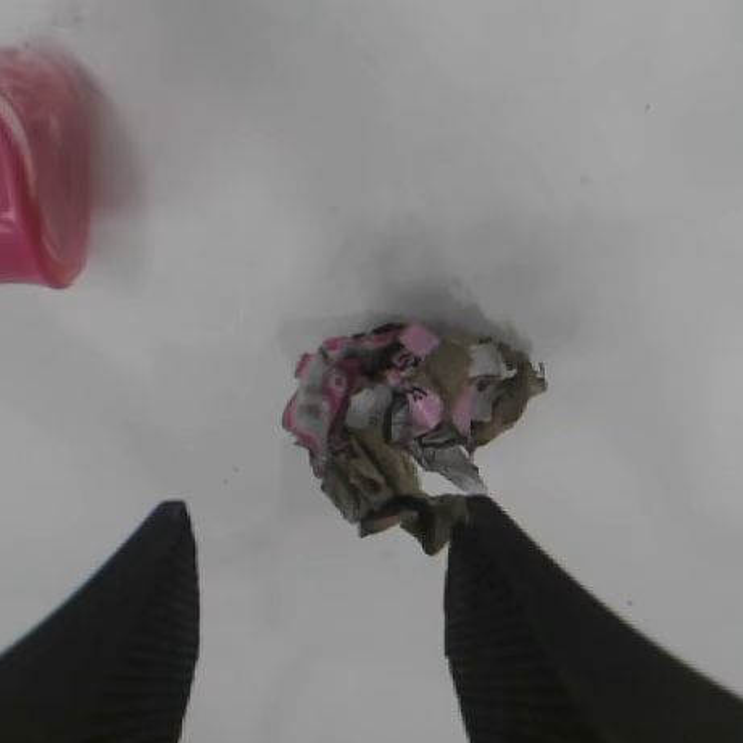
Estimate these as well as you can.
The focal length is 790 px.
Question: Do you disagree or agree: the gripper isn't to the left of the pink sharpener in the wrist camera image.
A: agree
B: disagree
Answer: A

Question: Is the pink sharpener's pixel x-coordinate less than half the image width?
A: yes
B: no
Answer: A

